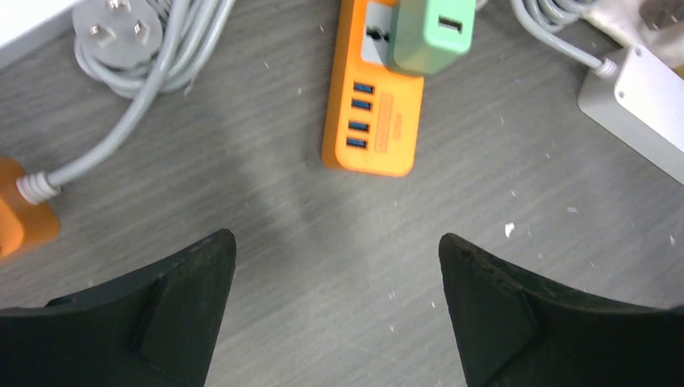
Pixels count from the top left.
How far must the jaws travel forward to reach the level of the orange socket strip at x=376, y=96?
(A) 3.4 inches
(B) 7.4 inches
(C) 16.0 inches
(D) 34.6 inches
(A) 3.4 inches
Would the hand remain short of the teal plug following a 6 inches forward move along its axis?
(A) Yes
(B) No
(B) No
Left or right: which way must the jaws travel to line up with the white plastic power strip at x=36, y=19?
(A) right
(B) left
(B) left
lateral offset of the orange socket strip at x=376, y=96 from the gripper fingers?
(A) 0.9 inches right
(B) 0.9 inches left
(A) 0.9 inches right
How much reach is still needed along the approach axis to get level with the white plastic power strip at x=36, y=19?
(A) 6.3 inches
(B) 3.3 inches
(B) 3.3 inches
